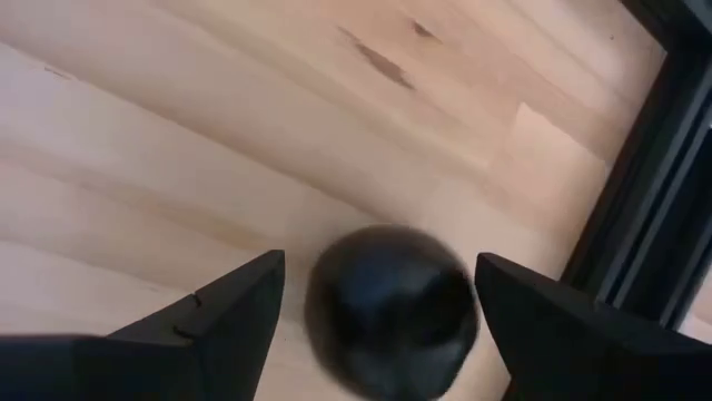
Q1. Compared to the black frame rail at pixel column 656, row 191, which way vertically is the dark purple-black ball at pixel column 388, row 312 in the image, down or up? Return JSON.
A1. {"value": "down"}

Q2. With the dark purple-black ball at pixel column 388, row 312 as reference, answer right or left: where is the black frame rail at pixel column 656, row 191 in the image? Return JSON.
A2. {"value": "right"}

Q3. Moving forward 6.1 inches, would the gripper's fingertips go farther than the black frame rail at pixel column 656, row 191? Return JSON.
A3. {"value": true}

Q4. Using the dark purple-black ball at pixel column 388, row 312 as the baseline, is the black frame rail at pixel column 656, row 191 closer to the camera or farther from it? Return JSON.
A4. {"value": "farther"}

